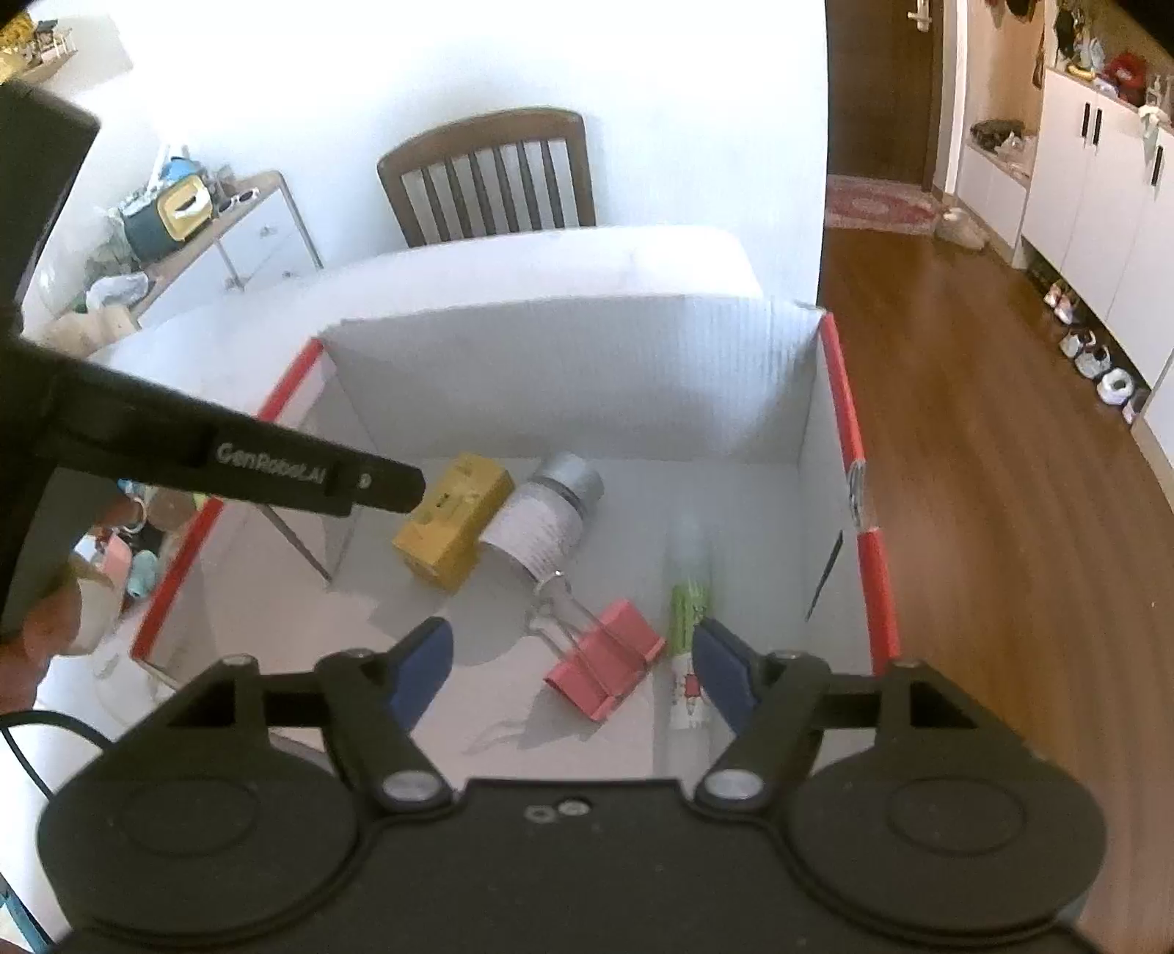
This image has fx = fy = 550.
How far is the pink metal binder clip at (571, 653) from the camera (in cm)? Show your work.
Real span ≈ 4.6 cm
Edges: (547, 683), (614, 602)
Span in the image = √((614 - 547)² + (683 - 602)²) = 105 px
Depth = focal length × real span / span in the image = 550 × 4.6 / 105 = 24.1 cm
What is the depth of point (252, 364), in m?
0.496
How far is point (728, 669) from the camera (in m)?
0.105
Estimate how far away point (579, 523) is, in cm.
27.3
